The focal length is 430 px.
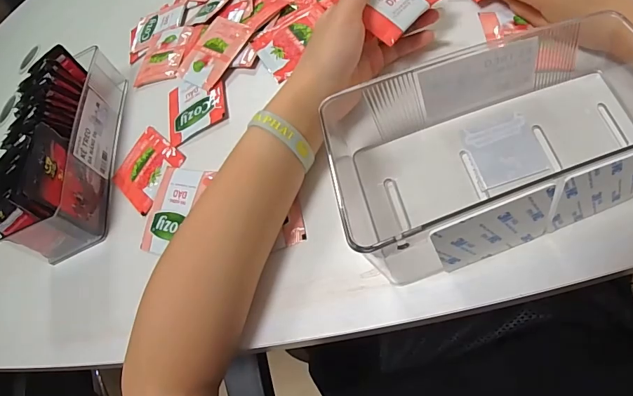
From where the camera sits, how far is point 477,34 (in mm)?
317

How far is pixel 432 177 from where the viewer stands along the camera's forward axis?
0.282 meters

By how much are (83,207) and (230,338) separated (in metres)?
0.202

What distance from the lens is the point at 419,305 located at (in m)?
0.255

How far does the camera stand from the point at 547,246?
237mm

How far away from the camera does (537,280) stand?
23.1 centimetres

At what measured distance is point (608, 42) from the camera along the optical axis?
0.238m

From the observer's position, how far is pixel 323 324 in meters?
0.271

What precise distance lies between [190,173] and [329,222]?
5.50 inches

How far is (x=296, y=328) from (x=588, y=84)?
0.276 metres

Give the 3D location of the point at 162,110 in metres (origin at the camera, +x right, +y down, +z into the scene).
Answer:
(-0.162, -0.087, 0.418)

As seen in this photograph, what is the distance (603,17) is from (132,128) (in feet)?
1.442

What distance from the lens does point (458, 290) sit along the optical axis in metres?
0.249

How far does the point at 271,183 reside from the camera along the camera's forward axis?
278mm

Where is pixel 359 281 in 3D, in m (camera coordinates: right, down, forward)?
(0.027, 0.054, 0.276)

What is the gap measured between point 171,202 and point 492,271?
0.855ft

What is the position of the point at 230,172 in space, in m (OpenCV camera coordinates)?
(-0.055, -0.016, 0.271)
